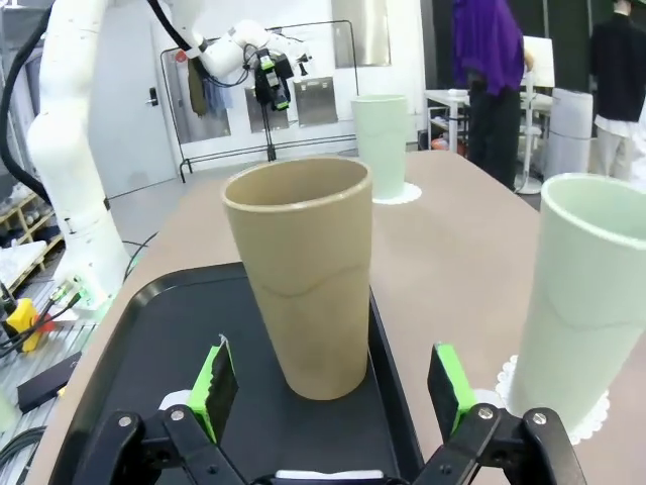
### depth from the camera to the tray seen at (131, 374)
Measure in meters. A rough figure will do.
Around 0.29 meters.

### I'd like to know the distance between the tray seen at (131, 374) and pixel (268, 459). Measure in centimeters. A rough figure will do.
~16 centimeters

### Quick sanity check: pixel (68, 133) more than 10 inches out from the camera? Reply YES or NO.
YES

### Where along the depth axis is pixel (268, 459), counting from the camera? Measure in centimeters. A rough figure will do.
Roughly 21 centimeters from the viewpoint.

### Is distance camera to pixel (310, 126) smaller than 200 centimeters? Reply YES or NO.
NO

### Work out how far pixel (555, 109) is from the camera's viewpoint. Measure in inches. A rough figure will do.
The camera is 89 inches from pixel (555, 109).

